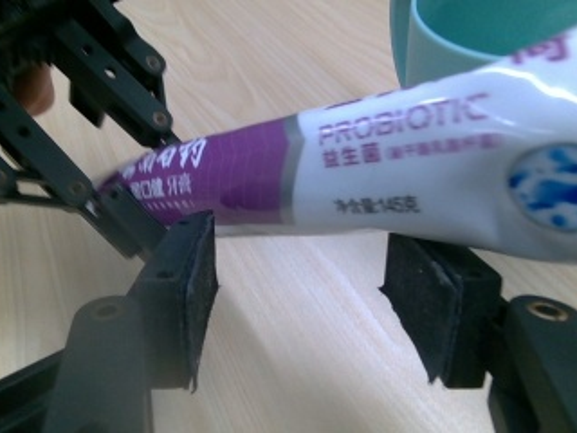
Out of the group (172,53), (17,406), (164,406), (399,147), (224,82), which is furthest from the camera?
(172,53)

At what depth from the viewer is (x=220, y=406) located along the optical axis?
17.9 centimetres

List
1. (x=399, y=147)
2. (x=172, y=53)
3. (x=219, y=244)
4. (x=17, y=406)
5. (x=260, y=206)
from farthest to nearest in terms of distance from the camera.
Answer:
(x=172, y=53), (x=219, y=244), (x=260, y=206), (x=399, y=147), (x=17, y=406)

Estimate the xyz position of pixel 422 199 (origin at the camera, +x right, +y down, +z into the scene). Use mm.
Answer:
(29, -4, 87)

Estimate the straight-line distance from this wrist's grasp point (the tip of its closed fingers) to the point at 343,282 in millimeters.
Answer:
100

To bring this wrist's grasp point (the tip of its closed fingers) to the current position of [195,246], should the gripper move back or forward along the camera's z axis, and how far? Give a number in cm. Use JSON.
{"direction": "back", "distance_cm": 3.0}

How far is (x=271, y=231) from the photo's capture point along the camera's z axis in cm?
11.9

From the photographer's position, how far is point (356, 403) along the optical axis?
17.2 cm

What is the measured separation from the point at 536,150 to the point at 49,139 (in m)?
0.132

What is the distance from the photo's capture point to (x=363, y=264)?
0.210m

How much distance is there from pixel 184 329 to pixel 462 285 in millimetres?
51

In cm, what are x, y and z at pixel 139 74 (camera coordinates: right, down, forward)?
(-5.7, -5.5, 14.8)

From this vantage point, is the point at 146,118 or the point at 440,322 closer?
the point at 440,322

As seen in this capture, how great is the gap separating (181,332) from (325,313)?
0.444 feet

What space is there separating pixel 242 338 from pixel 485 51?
19.7 centimetres

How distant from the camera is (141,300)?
69 mm

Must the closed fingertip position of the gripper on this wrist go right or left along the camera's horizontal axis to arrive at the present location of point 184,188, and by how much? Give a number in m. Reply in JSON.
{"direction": "left", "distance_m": 0.037}

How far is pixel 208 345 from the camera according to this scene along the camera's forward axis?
197mm

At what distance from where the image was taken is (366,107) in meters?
0.097

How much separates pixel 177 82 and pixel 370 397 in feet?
0.948

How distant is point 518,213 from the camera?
8.1 centimetres

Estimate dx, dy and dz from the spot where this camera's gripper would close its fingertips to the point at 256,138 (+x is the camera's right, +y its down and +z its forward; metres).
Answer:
(-0.012, -0.029, 0.000)

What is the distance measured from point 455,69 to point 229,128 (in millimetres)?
178

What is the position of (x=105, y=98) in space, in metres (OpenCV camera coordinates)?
(-0.069, -0.044, 0.143)

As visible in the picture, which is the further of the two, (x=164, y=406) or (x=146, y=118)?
(x=164, y=406)

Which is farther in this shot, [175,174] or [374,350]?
[374,350]

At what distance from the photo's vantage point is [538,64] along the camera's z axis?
0.076 metres
